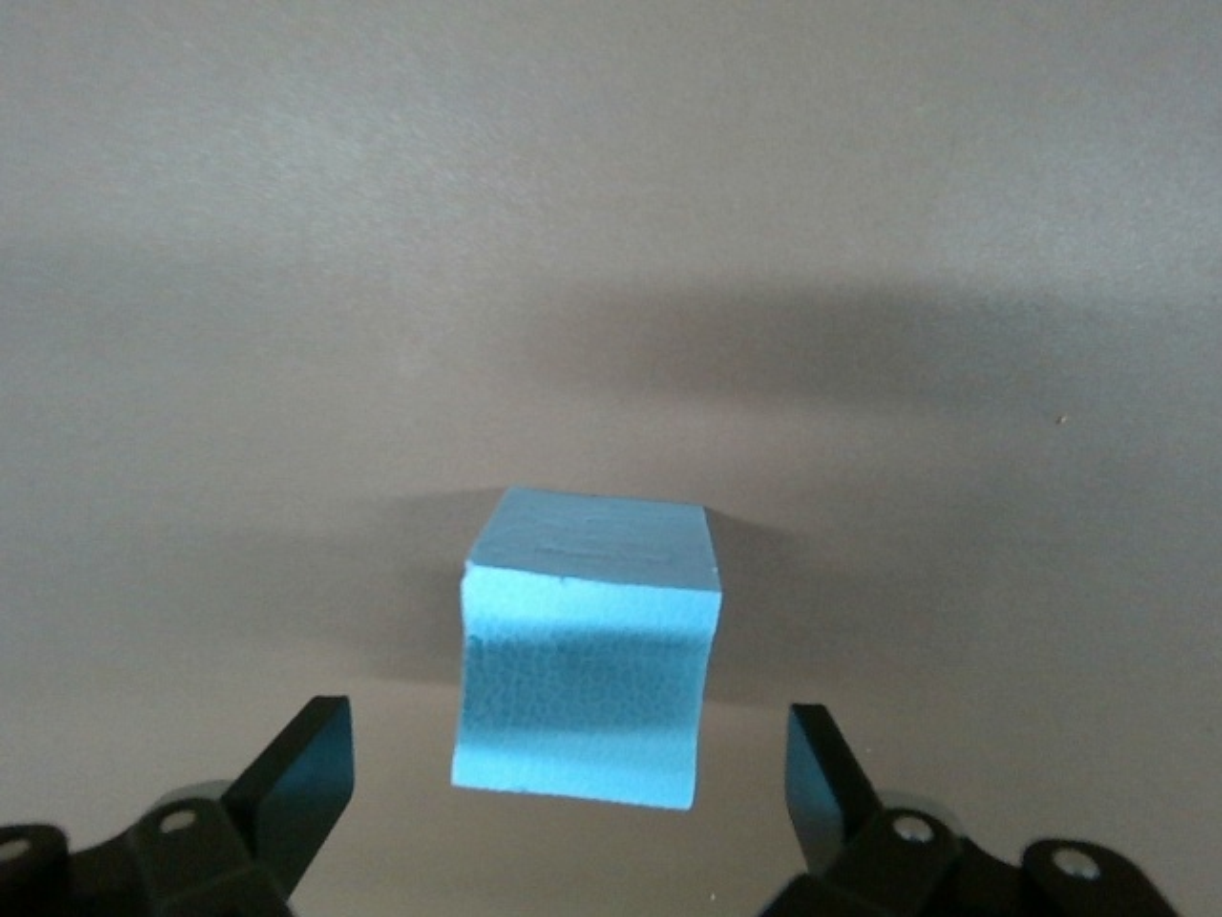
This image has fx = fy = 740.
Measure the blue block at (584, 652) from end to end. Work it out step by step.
Physical span: about 8.0 cm
Endpoints: (570, 797), (601, 497)
Span in the image = sqrt((601 - 570)^2 + (797 - 497)^2) = 302 px
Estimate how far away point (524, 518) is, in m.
0.193
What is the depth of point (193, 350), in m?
0.210
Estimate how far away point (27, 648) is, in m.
0.233
